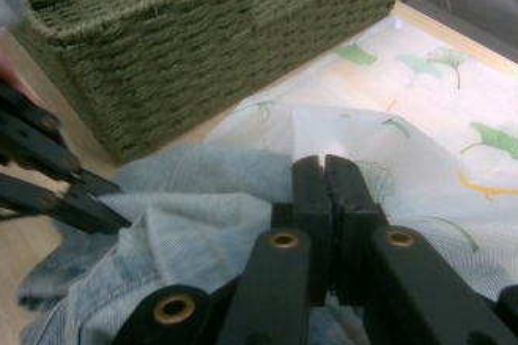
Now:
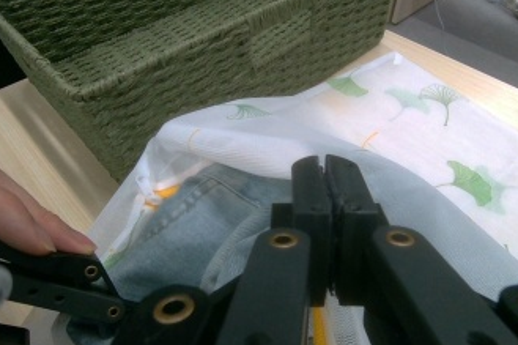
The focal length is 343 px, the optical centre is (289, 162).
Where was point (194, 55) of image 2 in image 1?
[190, 5]
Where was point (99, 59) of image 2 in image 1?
[86, 10]
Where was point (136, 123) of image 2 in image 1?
[122, 78]
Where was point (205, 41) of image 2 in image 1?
out of view
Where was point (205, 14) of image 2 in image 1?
out of view
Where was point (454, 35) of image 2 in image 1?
[459, 18]
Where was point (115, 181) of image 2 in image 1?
[99, 143]
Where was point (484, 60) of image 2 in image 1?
[487, 46]
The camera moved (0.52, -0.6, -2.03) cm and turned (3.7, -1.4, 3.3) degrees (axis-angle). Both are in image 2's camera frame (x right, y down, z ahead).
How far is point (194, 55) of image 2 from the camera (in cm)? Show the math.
Same point in image 1: (190, 5)
Lens distortion: small
Corrected for the turn = (190, 5) rotated by (-3.7, 1.4, -3.3) degrees = (194, 37)
Disparity in y = 37 - 55 = -18 px
Pixels from centre = 37 - 162 = -125 px
Depth = (focal length · move down - pixels from centre · move ahead) / disparity = (343 · (-0.6) - (-125) · (-2.03)) / (-18) = (-205.8 - 253.75) / (-18) = -459.55 / (-18) = 25.5 cm
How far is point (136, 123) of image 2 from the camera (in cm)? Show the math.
Same point in image 1: (122, 78)
Lens distortion: small
Corrected for the turn = (122, 78) rotated by (-3.7, 1.4, -3.3) degrees = (130, 111)
Disparity in y = 111 - 123 = -12 px
Pixels from centre = 111 - 162 = -51 px
Depth = (focal length · move down - pixels from centre · move ahead) / disparity = (343 · (-0.6) - (-51) · (-2.03)) / (-12) = (-205.8 - 103.53) / (-12) = -309.33 / (-12) = 25.8 cm
